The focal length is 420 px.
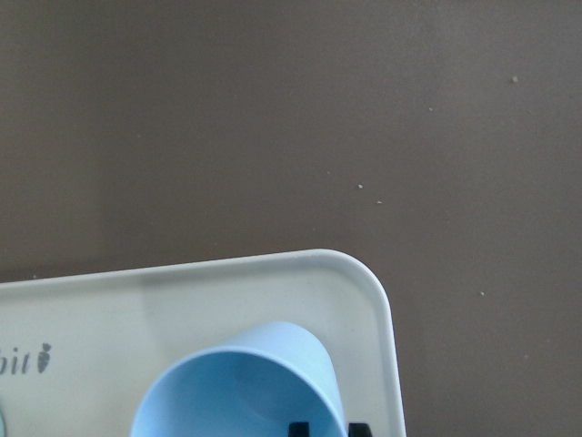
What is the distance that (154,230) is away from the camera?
0.775ft

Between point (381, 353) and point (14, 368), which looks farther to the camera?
point (14, 368)

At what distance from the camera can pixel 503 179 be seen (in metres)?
0.217

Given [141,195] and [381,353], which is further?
[141,195]

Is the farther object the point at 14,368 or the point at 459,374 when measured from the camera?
the point at 14,368

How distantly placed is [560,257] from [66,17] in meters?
0.303

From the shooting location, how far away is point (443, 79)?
22.1cm

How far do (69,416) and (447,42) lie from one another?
29.2cm

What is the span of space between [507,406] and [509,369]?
0.74 inches

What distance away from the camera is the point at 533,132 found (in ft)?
0.708

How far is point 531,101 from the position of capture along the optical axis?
21.6cm

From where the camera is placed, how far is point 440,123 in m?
0.221

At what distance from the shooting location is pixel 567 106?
0.703 ft

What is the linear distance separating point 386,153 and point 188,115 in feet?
0.366

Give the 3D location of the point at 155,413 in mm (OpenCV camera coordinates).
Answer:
(-58, 84, 180)

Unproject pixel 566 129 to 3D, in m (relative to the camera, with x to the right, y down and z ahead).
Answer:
(0.140, -0.045, 0.214)

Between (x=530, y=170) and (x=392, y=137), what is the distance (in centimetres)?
7.2

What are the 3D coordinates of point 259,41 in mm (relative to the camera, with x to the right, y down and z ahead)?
(-18, -97, 233)

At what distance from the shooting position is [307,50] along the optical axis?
23.0 cm

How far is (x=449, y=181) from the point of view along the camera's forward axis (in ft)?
0.721

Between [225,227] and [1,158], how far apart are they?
0.142 m
